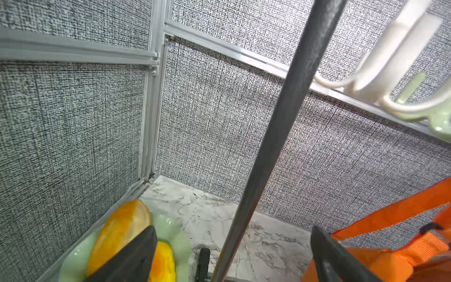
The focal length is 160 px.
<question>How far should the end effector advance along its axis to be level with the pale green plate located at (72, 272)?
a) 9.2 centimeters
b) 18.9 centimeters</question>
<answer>a</answer>
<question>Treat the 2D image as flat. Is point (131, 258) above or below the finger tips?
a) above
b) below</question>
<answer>b</answer>
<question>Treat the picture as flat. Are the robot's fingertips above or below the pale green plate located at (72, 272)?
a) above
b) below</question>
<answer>a</answer>
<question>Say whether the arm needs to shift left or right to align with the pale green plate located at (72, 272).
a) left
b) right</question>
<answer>a</answer>
